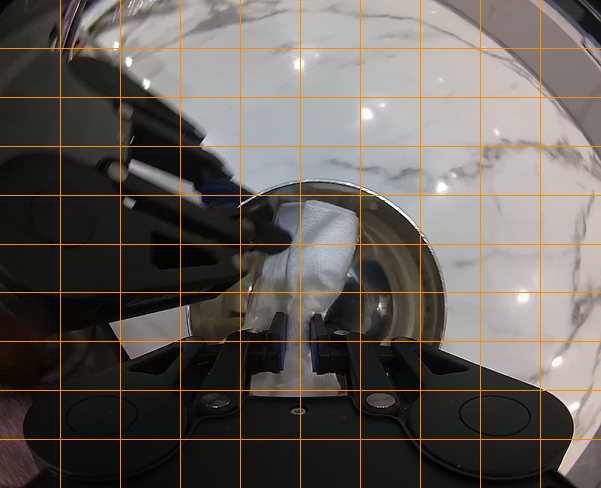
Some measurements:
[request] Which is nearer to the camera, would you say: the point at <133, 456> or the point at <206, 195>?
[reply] I'd say the point at <133, 456>.
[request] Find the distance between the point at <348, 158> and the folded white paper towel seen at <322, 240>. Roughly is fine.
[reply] They're about 114 mm apart.
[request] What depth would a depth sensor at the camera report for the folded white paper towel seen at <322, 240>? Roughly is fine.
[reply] Maybe 142 mm.
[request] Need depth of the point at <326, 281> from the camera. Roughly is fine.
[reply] About 139 mm.
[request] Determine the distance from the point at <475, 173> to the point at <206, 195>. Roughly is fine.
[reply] ~232 mm
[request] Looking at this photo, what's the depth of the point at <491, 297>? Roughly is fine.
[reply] That's 200 mm.
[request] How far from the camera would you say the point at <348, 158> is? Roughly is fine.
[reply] About 225 mm from the camera.
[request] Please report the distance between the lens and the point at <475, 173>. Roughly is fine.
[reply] I'd say 218 mm.
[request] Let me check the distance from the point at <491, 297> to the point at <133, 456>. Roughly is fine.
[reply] roughly 256 mm
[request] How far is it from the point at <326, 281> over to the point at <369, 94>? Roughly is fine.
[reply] Somewhere around 202 mm.
